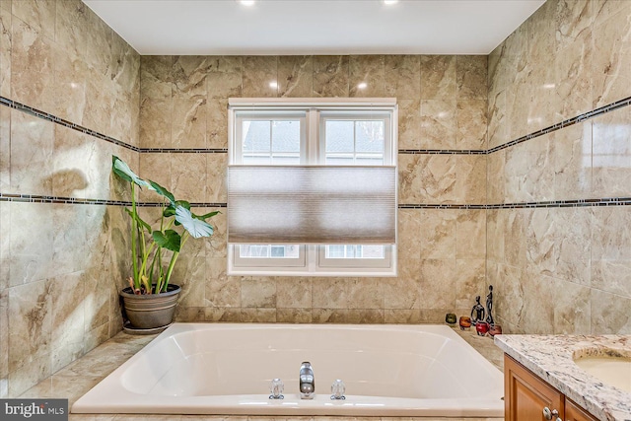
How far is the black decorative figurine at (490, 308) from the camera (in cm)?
255.3
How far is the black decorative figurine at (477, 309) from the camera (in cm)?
256.4
